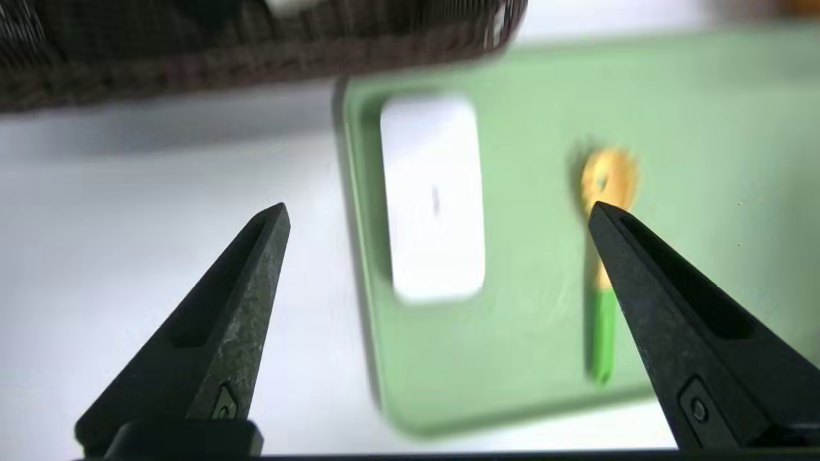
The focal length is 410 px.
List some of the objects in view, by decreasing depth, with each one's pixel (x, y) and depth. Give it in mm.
green tray: [722, 130], 309 mm
dark brown woven basket: [54, 53], 251 mm

